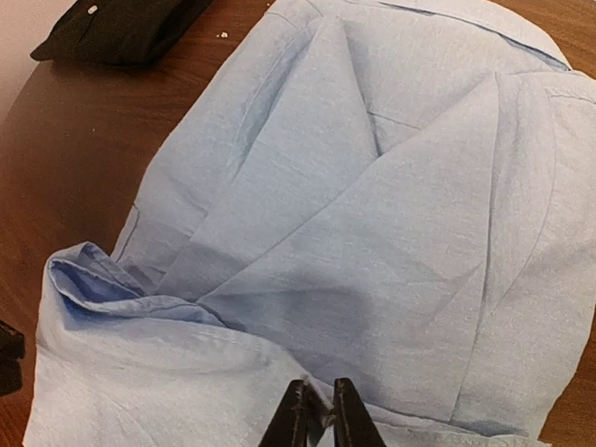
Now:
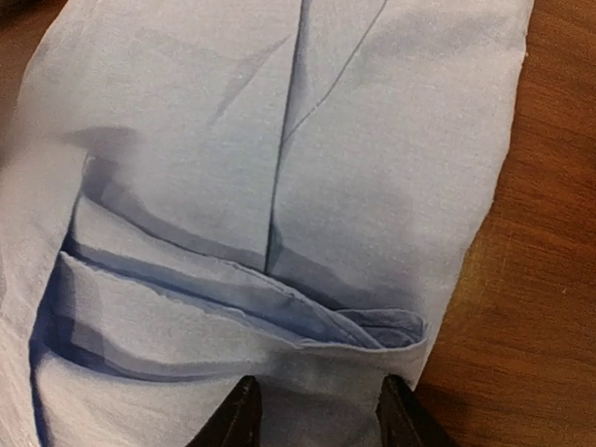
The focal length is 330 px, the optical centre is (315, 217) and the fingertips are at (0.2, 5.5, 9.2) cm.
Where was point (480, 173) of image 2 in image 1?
[574, 357]
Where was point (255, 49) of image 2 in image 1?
[460, 272]
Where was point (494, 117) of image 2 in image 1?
[584, 318]
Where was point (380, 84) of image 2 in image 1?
[525, 297]
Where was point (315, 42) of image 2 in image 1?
[494, 266]
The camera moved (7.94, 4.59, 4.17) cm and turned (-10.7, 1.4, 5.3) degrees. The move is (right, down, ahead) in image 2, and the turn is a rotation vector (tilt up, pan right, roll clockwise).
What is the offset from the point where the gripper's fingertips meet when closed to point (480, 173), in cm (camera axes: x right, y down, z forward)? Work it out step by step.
Match in image 1: (574, 357)
Lens distortion: too large to triangulate
Depth by eye: about 8.7 cm
Right of the camera: about 4.8 cm
Down from the camera: about -1.3 cm
From the fingertips = (right, down, depth) - fingertips = (4.8, -1.3, 8.7) - (0.2, 5.5, 9.2) = (4.6, -6.8, -0.5) cm
Between the fingers? no
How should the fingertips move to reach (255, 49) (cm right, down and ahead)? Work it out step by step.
Match in image 1: (460, 272)
Lens distortion: too large to triangulate
Depth by eye: about 9.6 cm
Right of the camera: about -1.9 cm
Down from the camera: about -5.5 cm
From the fingertips = (right, down, depth) - fingertips = (-1.9, -5.5, 9.6) - (0.2, 5.5, 9.2) = (-2.1, -11.0, 0.4) cm
Between the fingers? no
